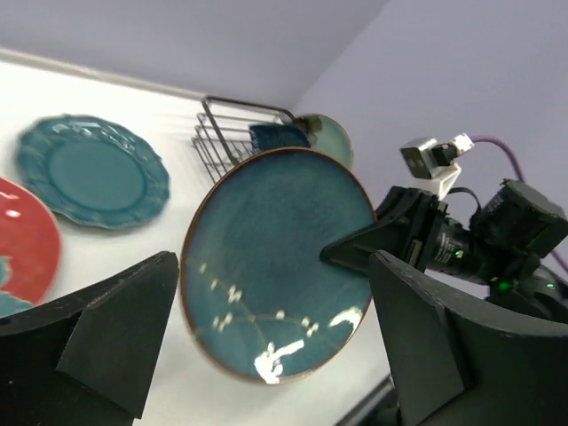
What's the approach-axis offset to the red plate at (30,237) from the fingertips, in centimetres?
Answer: 15.3 centimetres
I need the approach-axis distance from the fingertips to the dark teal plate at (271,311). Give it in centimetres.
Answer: 5.2 centimetres
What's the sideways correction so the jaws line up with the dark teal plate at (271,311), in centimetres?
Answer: 0.8 centimetres left
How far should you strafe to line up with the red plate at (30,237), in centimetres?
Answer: 29.0 centimetres left
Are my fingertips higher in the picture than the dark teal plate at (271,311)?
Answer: yes
